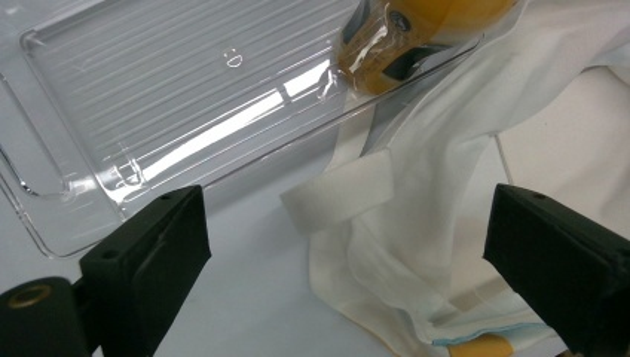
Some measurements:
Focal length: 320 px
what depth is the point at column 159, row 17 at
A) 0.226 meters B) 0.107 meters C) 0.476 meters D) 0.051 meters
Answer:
A
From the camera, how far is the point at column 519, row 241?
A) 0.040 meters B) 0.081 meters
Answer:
B
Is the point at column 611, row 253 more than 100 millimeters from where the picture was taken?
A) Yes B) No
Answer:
B
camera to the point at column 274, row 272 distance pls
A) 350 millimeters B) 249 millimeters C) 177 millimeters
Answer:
B
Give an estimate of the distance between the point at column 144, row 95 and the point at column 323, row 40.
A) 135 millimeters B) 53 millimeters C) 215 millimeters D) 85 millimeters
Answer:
A
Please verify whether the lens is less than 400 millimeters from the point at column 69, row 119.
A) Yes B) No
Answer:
A
